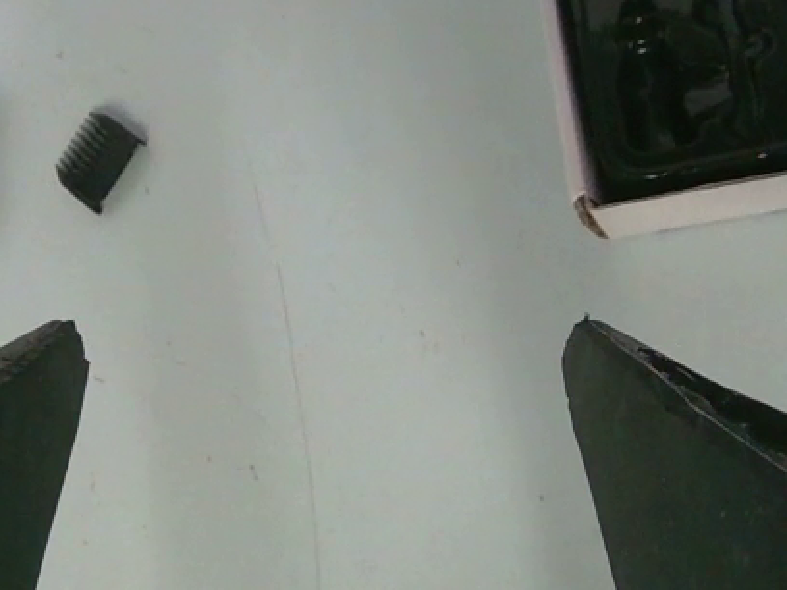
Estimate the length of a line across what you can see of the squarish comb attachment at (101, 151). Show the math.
Physical span ≈ 4.9 cm
Opposite edges: (75, 195), (119, 122)
Apparent span = √((119 - 75)² + (195 - 122)²) = 85 px
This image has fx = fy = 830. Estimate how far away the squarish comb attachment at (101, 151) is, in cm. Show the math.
Depth = focal length × physical span / apparent span = 830 × 4.9 / 85 = 47.8 cm
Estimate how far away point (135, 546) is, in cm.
41.6
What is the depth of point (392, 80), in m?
0.41
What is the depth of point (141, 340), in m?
0.44
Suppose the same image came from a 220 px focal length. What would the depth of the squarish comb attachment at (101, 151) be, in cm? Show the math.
Depth = focal length × physical span / apparent span = 220 × 4.9 / 85 = 12.7 cm
